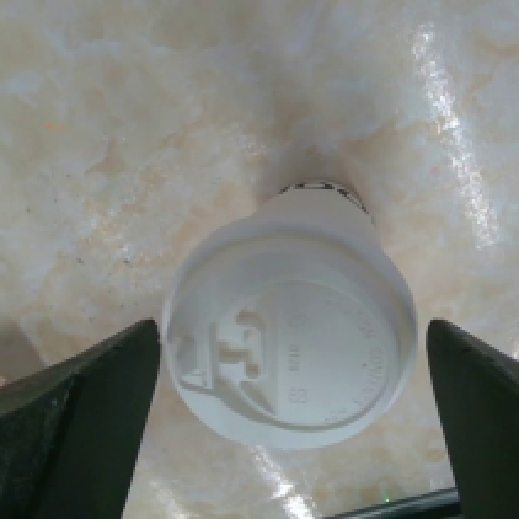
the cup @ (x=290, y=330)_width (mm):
90
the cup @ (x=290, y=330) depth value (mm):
150
